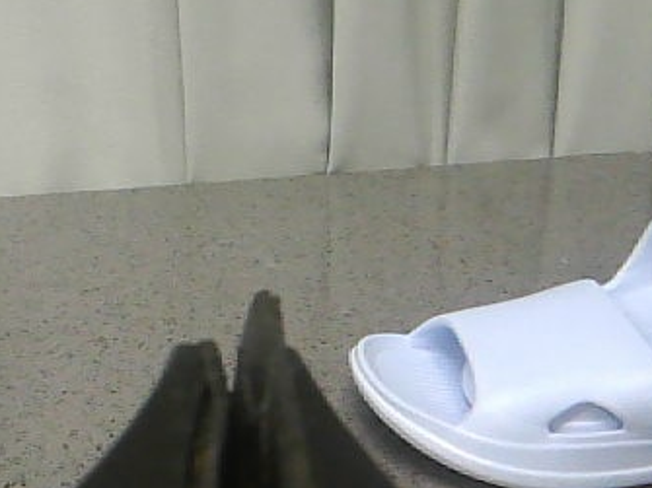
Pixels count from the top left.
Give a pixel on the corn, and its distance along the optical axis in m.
not in the image

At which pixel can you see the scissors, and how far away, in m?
not in view

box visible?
no

